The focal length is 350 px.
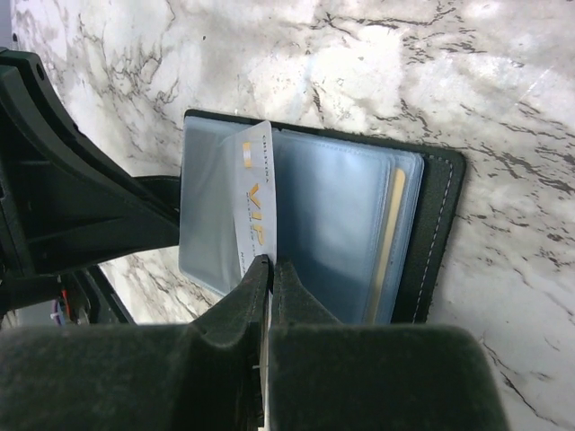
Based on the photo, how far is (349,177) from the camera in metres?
0.131

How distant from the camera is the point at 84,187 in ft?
0.569

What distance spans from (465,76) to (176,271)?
0.211m

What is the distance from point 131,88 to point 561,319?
0.277 m

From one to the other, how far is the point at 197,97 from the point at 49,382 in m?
0.193

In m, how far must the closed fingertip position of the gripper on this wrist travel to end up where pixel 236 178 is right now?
0.046

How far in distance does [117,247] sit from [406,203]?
0.160 m

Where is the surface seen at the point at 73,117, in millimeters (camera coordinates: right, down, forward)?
(-217, -101, 348)

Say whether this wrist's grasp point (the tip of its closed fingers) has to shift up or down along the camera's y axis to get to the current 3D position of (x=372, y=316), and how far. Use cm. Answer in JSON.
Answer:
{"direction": "down", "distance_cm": 1.8}

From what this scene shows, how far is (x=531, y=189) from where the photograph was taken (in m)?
0.100

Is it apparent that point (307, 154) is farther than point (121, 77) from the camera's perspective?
No

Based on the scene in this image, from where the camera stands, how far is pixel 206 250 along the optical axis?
7.92 inches

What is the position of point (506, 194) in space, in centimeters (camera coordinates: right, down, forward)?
(6.4, -0.7, 10.4)

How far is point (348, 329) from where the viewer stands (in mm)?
33

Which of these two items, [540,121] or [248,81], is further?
[248,81]

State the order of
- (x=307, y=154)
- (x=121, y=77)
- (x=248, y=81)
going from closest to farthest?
(x=307, y=154)
(x=248, y=81)
(x=121, y=77)

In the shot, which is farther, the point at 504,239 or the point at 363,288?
the point at 363,288

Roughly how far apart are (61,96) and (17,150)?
0.859 ft

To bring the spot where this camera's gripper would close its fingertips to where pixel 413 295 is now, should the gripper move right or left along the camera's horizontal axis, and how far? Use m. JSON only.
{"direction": "right", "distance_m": 0.050}

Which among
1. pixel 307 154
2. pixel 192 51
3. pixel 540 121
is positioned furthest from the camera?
pixel 192 51

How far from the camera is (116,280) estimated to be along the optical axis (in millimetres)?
331

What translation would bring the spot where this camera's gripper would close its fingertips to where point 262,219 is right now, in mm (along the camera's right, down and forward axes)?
(-6, -19, 3)

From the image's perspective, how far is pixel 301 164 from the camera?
0.480ft

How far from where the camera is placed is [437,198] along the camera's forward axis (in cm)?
11.6

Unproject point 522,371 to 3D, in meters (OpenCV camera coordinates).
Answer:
(0.072, 0.048, 0.108)

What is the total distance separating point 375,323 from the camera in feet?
0.437

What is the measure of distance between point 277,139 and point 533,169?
9.6 centimetres
